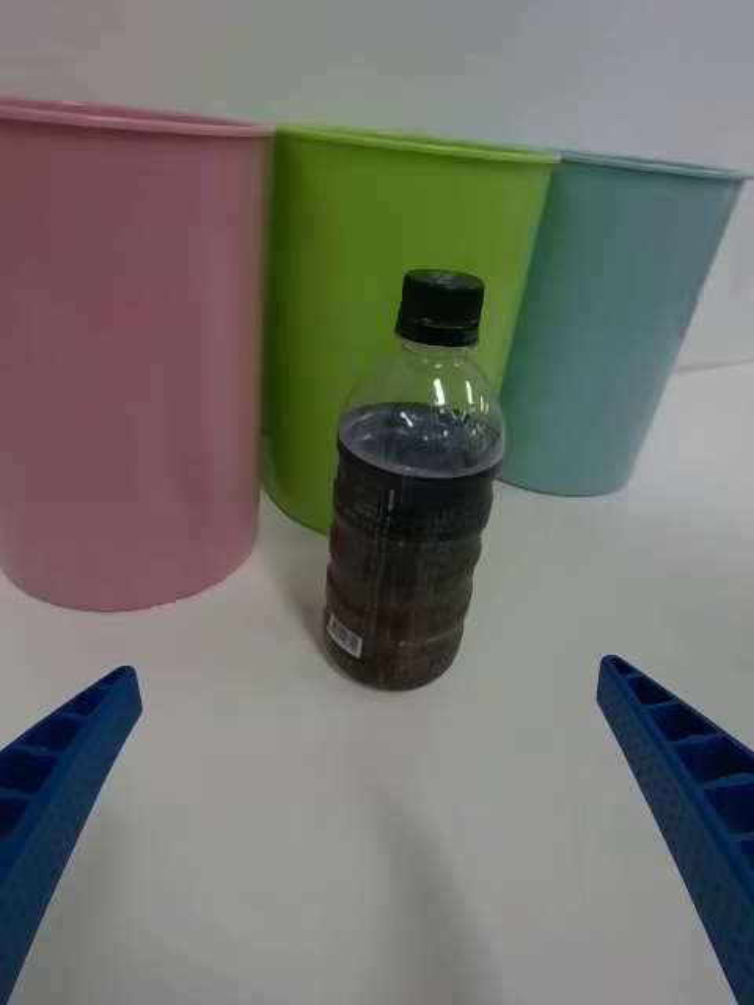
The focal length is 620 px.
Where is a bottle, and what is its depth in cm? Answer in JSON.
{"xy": [420, 456], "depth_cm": 22.7}
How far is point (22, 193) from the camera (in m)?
0.209
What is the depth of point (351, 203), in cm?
28.5
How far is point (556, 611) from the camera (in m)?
0.349
